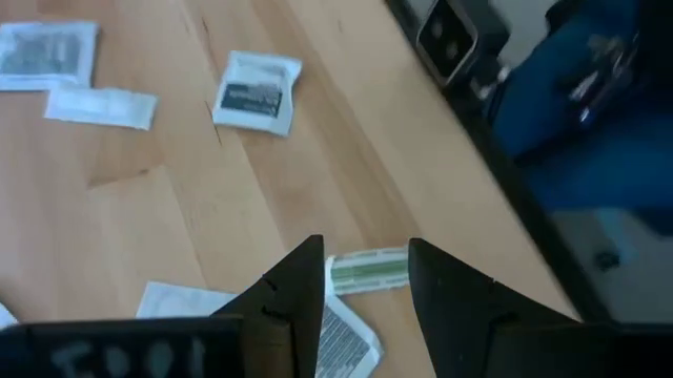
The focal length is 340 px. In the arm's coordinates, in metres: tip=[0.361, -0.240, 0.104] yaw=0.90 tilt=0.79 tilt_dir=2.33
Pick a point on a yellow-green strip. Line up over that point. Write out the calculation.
Yellow-green strip: at (367, 270)
Spot straight below the gripper: (337, 291)
Offset right in the picture ≈ 0.016 m
Offset up in the picture ≈ 0.012 m
Picture right, in the arm's axes = (cos(yaw), sin(yaw)) = (cos(0.90), sin(0.90)) = (0.622, 0.783)
Picture up, in the arm's axes = (-sin(yaw), cos(yaw)) = (-0.783, 0.622)
Move = offset right · picture right + offset up · picture up = 0.016 · (0.622, 0.783) + 0.012 · (-0.783, 0.622) = (0.001, 0.020) m
Goal = tip + move = (0.361, -0.240) + (0.001, 0.020) = (0.362, -0.220) m
Distance to move = √(0.001² + 0.020²) = 0.02002 m
Lined up before the move (within 0.02 m)? 0.02002 ≥ 0.02, so no
